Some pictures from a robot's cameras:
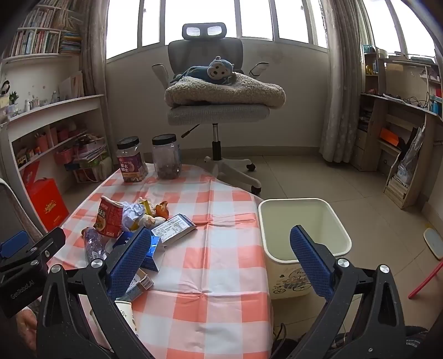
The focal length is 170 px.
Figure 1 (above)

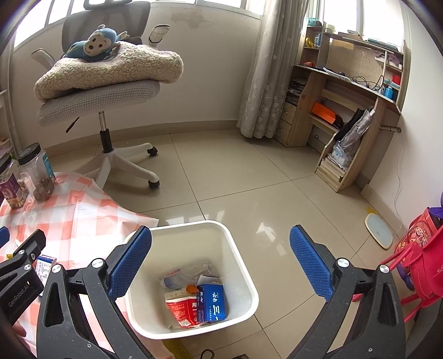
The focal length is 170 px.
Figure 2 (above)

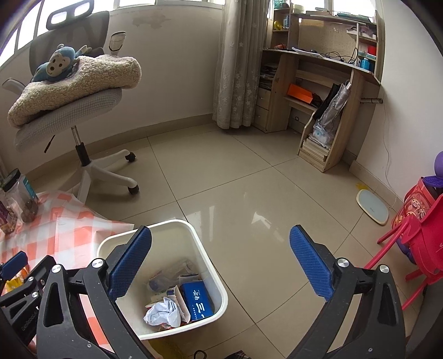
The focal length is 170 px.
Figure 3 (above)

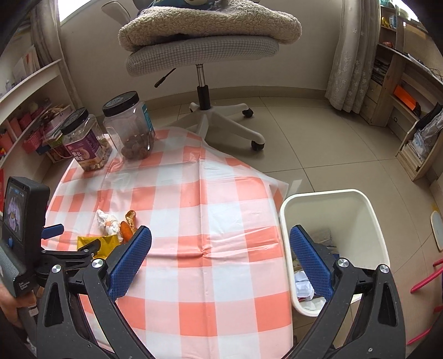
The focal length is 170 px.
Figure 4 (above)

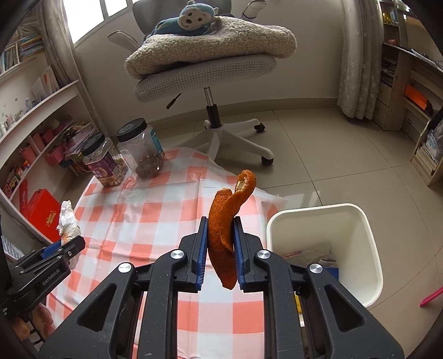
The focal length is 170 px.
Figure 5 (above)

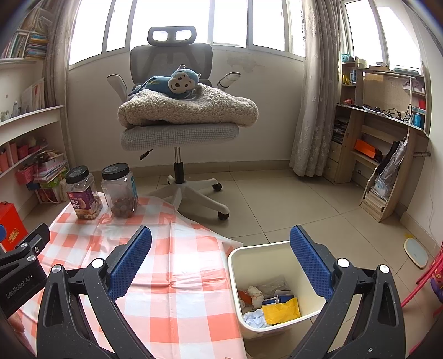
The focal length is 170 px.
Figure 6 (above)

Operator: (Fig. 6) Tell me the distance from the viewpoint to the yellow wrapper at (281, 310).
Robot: 33.5cm
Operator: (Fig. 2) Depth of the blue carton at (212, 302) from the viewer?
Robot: 35.0cm
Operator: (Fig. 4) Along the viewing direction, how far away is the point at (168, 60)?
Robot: 33.1cm
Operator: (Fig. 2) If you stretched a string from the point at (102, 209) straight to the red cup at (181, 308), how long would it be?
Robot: 31.5cm
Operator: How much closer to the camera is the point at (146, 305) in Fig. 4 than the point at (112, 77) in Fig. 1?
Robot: 94.1cm
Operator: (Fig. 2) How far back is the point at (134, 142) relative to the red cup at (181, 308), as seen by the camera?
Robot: 81.3cm
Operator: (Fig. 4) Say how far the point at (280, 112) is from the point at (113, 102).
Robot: 99.6cm
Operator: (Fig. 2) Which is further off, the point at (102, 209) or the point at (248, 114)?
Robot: The point at (248, 114)
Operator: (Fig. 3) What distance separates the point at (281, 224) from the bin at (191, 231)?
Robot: 47.8cm
